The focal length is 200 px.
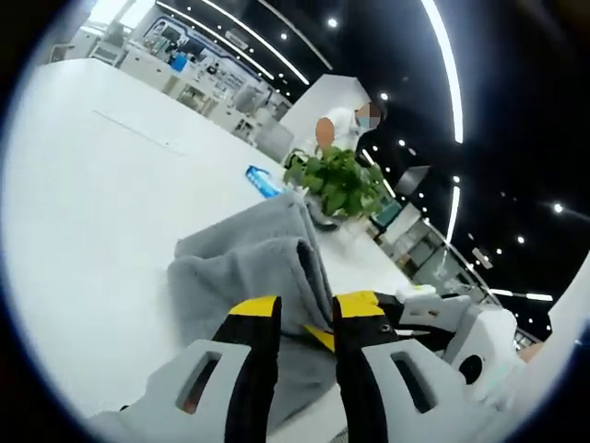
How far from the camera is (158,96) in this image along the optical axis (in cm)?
54.1

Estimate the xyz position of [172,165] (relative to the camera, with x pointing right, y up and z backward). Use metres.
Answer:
(-0.260, 0.099, -0.322)

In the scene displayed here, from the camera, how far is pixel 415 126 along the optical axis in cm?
334.1

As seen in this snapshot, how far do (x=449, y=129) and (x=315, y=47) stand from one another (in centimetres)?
315.7

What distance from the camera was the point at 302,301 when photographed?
0.127 metres

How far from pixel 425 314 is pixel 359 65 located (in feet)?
13.706

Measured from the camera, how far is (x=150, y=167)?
26.0 centimetres

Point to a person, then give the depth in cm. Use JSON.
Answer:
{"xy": [349, 125], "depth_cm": 156.8}

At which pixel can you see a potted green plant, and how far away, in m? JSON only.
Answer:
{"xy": [341, 185], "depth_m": 0.623}

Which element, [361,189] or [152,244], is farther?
[361,189]

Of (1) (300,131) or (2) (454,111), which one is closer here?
(2) (454,111)

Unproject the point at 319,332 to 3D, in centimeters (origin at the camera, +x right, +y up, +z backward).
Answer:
(1.3, -9.1, -13.2)

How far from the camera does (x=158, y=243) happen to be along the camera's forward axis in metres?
0.182

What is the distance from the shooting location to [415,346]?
52 mm

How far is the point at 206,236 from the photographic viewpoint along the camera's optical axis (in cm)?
17.3

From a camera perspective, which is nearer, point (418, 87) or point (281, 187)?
point (281, 187)

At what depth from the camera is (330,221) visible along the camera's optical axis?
676 millimetres

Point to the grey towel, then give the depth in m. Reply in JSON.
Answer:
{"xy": [250, 263], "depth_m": 0.140}

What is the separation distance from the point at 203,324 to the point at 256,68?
677.0 centimetres

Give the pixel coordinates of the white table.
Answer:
(92, 204)

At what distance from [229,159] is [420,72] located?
10.510 ft
